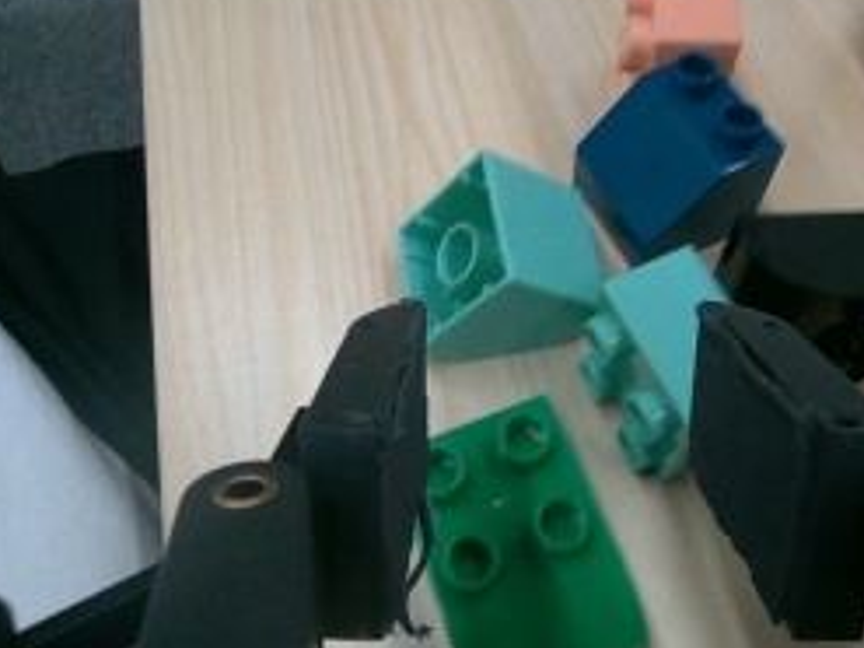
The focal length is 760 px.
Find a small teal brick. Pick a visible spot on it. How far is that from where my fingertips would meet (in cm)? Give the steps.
Where the fingertips would meet: pixel (555, 355), depth ~ 11.2 cm
Small teal brick: pixel (505, 274), depth ~ 15.2 cm
Forward = object depth - fingertip depth = 15.2 - 11.2 = 4.0 cm
Right of the fingertips ~ -0.7 cm
Down from the fingertips ~ -1.4 cm
Total distance = sqrt(forward**2 + right**2 + down**2) = sqrt(4.0**2 + (-0.7)**2 + (-1.4)**2) = 4.3 cm
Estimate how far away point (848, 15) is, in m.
0.21
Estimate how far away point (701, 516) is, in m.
0.15
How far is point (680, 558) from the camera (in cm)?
14.3
